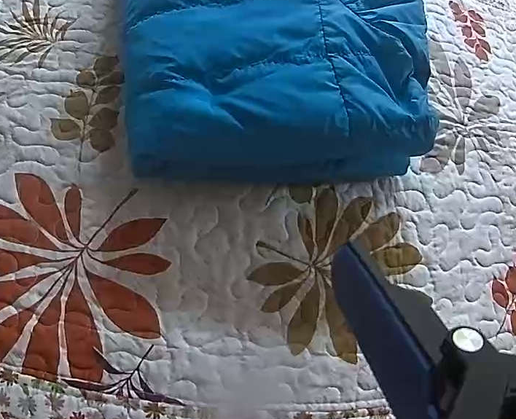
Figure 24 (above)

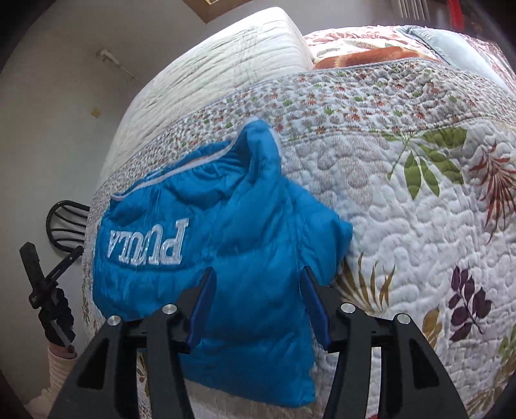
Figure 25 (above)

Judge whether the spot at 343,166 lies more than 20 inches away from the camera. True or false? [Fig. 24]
false
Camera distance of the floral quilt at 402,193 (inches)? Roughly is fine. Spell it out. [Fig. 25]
six inches
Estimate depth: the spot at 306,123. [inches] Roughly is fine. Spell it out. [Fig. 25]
nine inches
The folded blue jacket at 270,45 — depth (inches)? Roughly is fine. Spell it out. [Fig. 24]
twelve inches
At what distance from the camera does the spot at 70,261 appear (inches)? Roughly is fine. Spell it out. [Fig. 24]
twelve inches
